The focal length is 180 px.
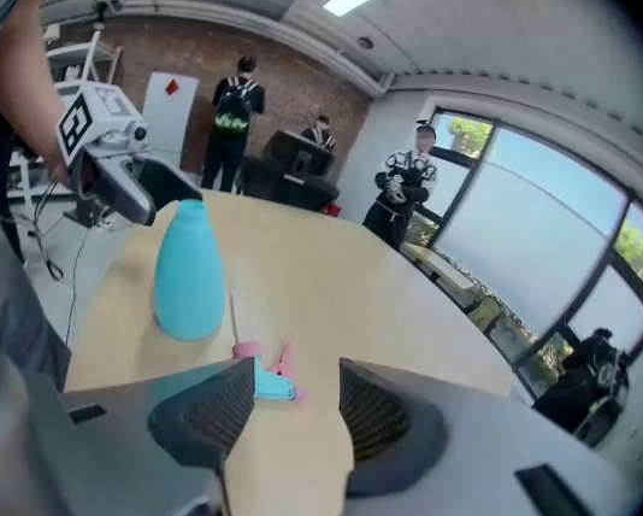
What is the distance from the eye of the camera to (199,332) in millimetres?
183

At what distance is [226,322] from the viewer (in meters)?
0.23

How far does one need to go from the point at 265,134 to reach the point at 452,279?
2.91m

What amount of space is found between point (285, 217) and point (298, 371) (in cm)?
56.3

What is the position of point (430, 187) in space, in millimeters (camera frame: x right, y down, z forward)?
(957, -618, 1462)

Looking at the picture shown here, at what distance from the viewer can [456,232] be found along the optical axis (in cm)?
205.2

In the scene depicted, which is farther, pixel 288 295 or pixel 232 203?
pixel 232 203

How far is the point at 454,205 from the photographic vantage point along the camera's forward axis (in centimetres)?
204.3

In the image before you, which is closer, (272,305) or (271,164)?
(272,305)

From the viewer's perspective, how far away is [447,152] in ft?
6.87

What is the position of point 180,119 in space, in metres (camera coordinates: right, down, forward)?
(-1.454, -1.539, 1.363)

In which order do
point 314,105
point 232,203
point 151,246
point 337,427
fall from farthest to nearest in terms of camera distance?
point 314,105
point 232,203
point 151,246
point 337,427

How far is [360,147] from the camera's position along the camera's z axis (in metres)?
3.00

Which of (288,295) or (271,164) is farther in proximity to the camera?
(271,164)

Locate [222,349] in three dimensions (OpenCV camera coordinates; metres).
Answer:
(-0.125, 0.116, 0.194)

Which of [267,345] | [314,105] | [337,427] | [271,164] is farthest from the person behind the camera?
[314,105]

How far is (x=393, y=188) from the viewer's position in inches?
57.24

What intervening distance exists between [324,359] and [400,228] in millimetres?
1667

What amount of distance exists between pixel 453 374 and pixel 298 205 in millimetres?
934

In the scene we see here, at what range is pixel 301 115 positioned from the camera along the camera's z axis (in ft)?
8.05

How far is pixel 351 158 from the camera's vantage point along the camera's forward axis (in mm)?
3178

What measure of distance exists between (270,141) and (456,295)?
96.06 inches

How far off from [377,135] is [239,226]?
3151 mm
